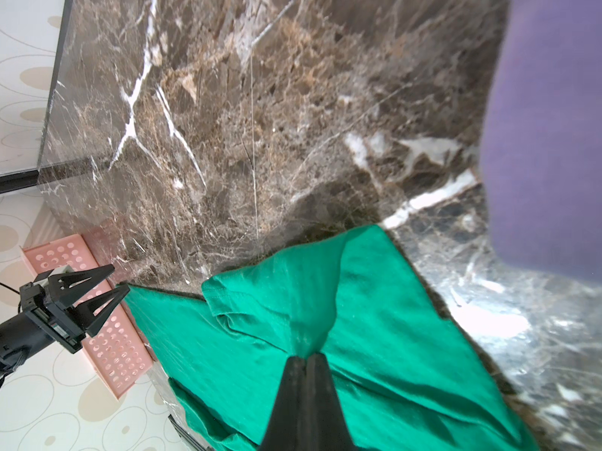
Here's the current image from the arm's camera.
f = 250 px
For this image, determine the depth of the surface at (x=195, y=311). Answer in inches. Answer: 11.5
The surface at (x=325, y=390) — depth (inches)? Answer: 2.9
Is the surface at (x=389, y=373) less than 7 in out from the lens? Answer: yep
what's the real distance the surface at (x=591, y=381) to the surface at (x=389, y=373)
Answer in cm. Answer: 8.2
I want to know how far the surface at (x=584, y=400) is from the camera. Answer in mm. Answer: 94
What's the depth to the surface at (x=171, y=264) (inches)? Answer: 11.4
